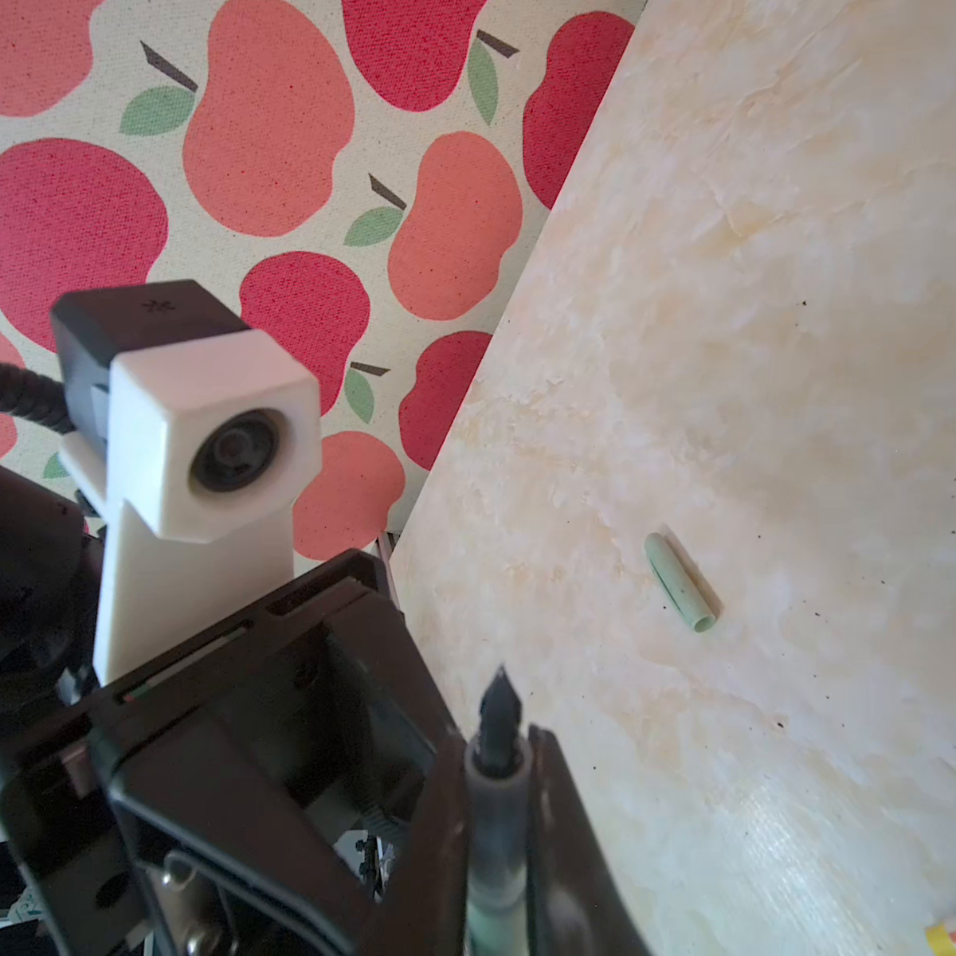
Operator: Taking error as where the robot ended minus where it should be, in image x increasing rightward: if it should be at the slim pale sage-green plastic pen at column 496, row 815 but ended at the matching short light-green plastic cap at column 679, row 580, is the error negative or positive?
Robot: positive
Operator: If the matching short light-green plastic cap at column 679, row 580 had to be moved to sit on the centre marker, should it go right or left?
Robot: left
